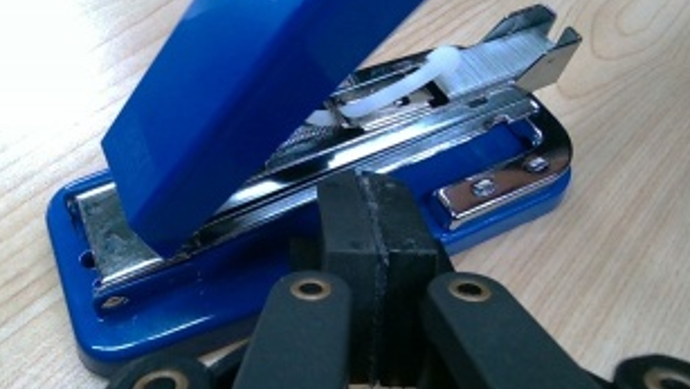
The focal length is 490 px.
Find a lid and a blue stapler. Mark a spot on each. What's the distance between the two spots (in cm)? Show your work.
Lid: pixel (302, 1), depth ≈ 6.4 cm
Blue stapler: pixel (252, 115), depth ≈ 7.0 cm
Difference in the image plane ≈ 1.6 cm
Depth difference = 7.0 - 6.4 = 0.6 cm
Distance = √(difference in the image plane² + depth difference²) = √(1.6² + 0.6²) = 1.7 cm
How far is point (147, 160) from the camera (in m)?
0.080
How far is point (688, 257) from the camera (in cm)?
13.2
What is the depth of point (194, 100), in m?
0.071
